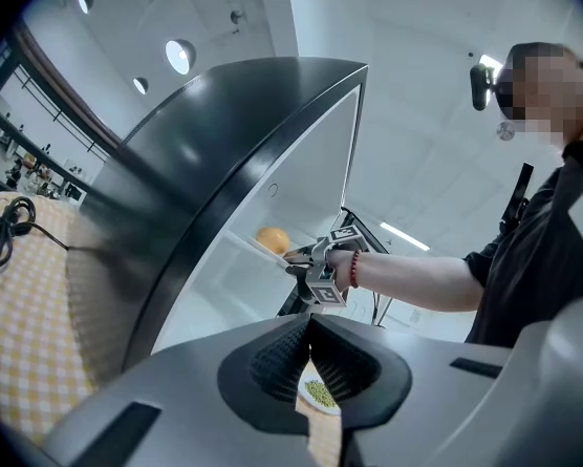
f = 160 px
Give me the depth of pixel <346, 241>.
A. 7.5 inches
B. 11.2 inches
B. 11.2 inches
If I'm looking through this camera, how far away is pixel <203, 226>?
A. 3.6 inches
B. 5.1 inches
A. 3.6 inches
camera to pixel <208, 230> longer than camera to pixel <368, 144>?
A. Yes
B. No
B. No
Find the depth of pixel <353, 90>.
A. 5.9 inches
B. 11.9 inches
A. 5.9 inches
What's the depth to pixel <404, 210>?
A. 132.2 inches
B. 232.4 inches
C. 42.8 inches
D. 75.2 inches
A. 132.2 inches
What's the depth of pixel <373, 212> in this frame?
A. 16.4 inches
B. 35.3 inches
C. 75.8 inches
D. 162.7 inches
D. 162.7 inches
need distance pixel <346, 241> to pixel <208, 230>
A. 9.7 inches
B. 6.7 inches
A. 9.7 inches
